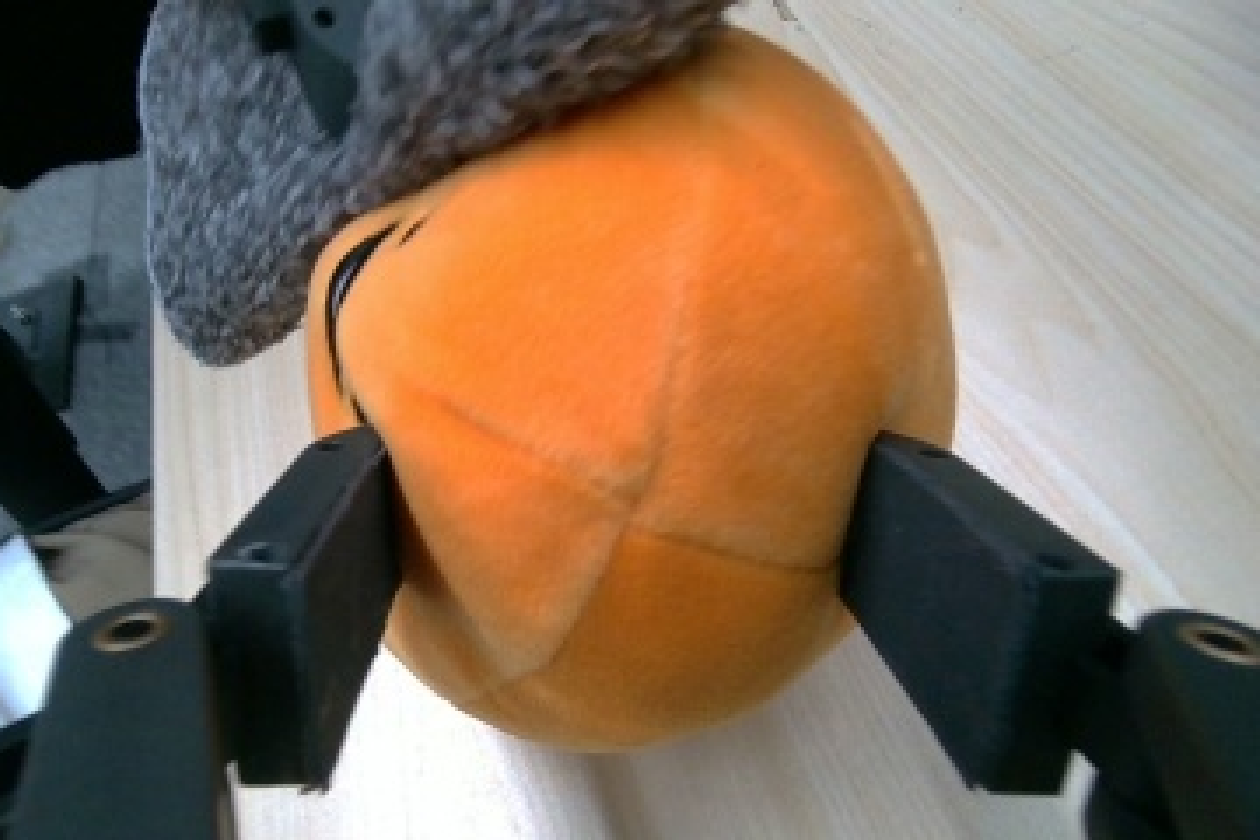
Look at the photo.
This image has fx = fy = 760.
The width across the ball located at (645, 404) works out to 7 centimetres.
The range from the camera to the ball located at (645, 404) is 9 centimetres.
